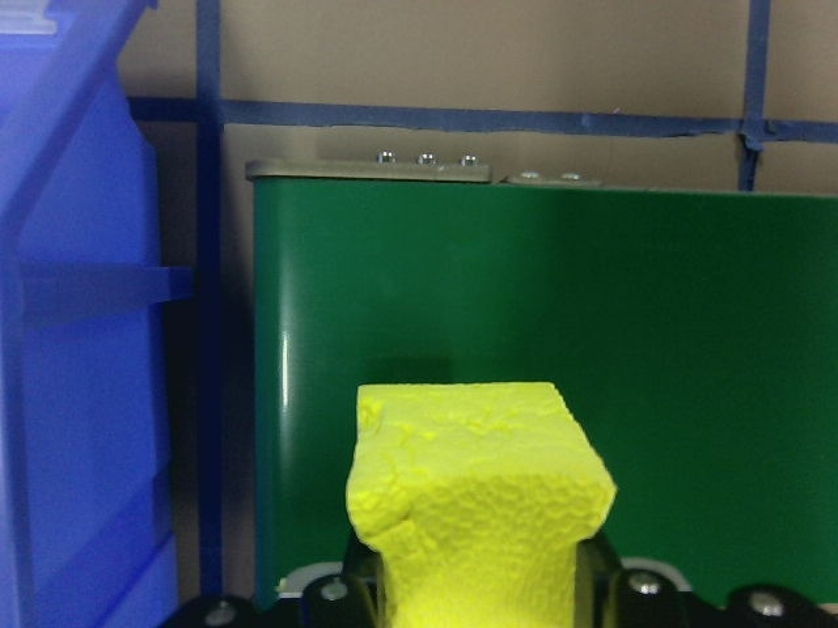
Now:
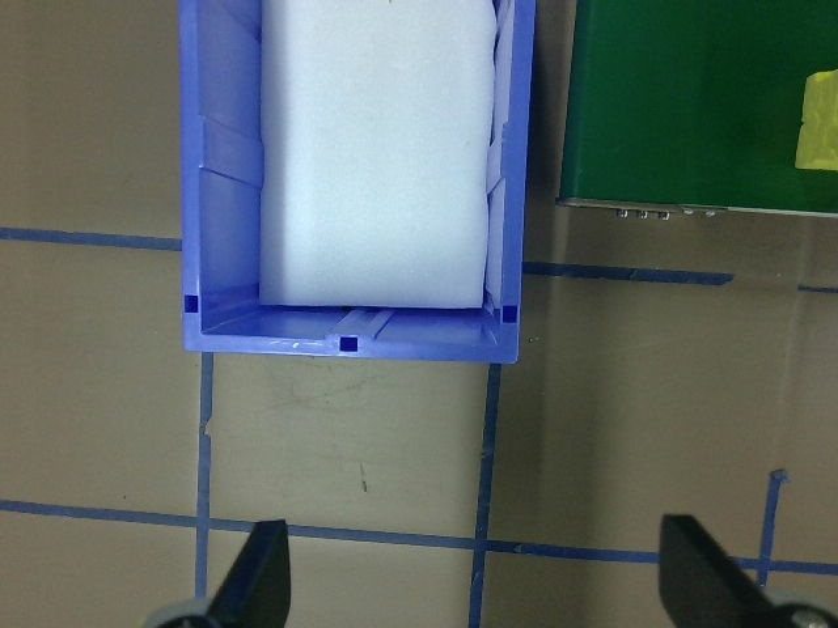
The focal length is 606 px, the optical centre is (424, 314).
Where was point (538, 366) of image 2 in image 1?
out of view
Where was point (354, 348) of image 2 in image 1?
out of view
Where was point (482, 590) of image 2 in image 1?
out of view
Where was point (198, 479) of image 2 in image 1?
out of view
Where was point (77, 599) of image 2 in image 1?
out of view
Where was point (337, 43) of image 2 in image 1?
out of view
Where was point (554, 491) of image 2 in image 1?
out of view
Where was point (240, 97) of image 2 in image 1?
out of view
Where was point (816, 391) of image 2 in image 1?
out of view
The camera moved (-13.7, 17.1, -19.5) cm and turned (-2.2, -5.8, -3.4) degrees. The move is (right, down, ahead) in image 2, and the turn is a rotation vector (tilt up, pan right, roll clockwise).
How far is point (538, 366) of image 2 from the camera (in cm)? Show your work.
Match in image 1: out of view, so can't triangulate
Depth by eye ≈ 49.3 cm
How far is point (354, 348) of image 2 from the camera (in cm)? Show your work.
Match in image 1: out of view, so can't triangulate
Depth by eye ≈ 35.5 cm
